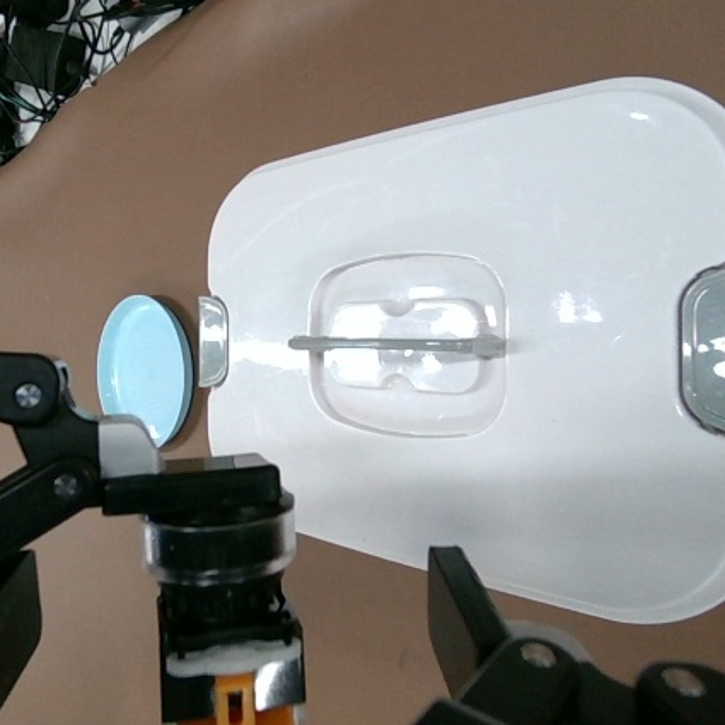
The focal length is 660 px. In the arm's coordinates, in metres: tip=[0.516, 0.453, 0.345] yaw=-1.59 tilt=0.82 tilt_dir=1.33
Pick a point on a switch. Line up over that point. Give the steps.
Switch: at (226, 606)
Where the gripper would land: (233, 558)
Gap right in the picture ≈ 0.005 m
Gap up in the picture ≈ -0.009 m
Picture right, in the arm's axes = (cos(yaw), sin(yaw)) = (cos(-1.59), sin(-1.59)) = (-0.019, -1.000)
Picture up, in the arm's axes = (-sin(yaw), cos(yaw)) = (1.000, -0.019)
Move = gap right * picture right + gap up * picture up = 0.005 * (-0.019, -1.000) + (-0.009) * (1.000, -0.019) = (-0.009, -0.005) m
Target = tip + move = (0.516, 0.453) + (-0.009, -0.005) = (0.507, 0.448) m
Length of the move = sqrt((-0.009)^2 + (-0.005)^2) = 0.010 m
Lined up before moving (within 0.02 m)? 0.010 < 0.02, so yes
